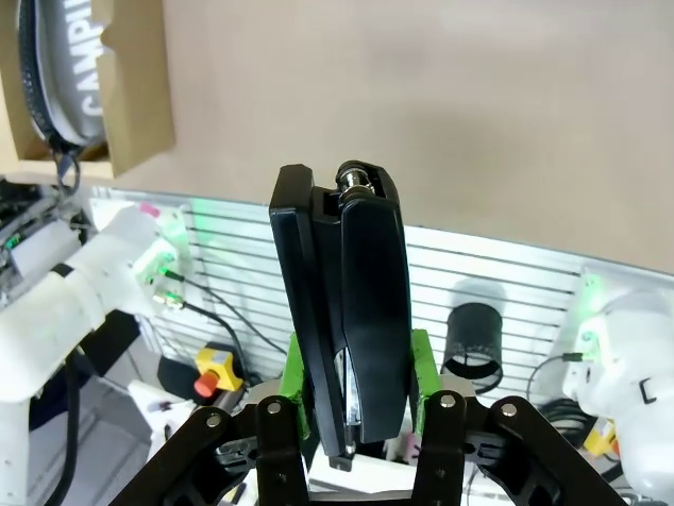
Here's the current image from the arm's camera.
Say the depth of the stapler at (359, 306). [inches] 4.2
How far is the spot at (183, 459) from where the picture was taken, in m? 0.082
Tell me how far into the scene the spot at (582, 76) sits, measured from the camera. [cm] 21.3
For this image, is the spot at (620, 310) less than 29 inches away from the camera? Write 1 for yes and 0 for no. 1
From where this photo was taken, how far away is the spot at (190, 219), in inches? 23.1
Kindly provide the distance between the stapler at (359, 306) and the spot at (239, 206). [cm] 47.4
